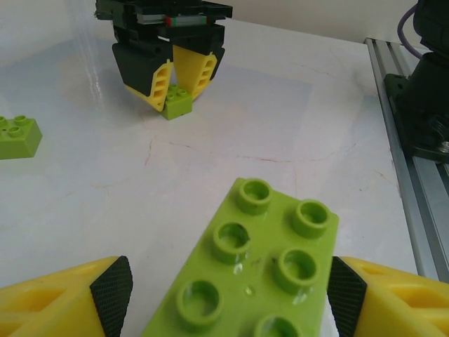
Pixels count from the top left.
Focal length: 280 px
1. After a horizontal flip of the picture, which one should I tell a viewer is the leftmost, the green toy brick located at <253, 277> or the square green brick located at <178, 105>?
the green toy brick
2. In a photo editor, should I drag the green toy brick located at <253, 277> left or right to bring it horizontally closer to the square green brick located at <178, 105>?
left
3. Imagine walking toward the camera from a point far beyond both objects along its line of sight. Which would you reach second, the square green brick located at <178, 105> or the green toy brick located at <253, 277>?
the green toy brick
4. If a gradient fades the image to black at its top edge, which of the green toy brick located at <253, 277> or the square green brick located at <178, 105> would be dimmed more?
the square green brick
